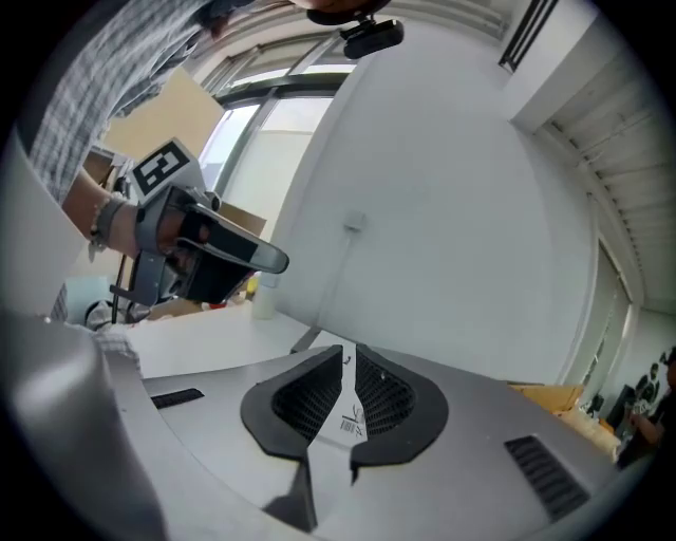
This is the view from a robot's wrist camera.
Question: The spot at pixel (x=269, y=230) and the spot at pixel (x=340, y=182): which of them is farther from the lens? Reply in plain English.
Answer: The spot at pixel (x=269, y=230), I'd say.

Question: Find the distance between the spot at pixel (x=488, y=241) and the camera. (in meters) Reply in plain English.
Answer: Approximately 0.605 m.

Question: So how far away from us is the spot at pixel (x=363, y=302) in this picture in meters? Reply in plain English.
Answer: Roughly 0.702 m from the viewpoint.

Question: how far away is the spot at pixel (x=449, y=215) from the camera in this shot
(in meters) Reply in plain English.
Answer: It's about 0.633 m away.

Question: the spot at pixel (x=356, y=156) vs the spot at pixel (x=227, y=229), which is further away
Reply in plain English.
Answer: The spot at pixel (x=356, y=156) is more distant.

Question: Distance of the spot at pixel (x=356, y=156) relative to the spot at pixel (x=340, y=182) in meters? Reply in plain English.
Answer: Best guess: 0.158 m.

